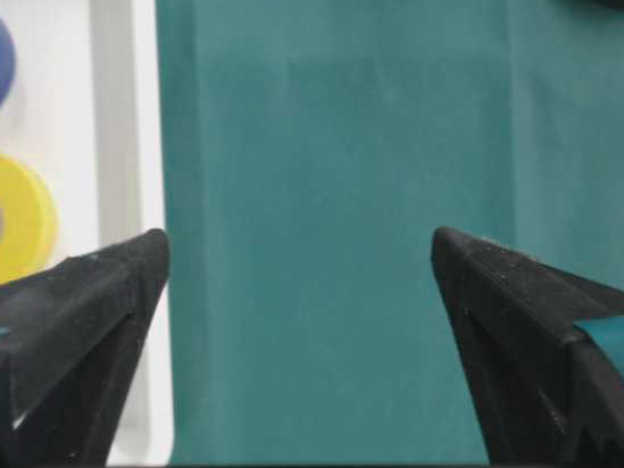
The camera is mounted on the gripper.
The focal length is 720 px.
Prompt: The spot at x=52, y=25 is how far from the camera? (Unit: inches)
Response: Roughly 14.7 inches from the viewpoint.

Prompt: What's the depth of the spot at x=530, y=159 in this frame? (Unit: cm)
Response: Roughly 36.8 centimetres.

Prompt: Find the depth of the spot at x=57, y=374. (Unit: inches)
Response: 4.1 inches, roughly.

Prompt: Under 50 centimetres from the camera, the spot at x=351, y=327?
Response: Yep.

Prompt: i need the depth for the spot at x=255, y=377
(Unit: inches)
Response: The camera is 14.4 inches from the spot at x=255, y=377.

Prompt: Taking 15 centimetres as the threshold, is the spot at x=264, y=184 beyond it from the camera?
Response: Yep.

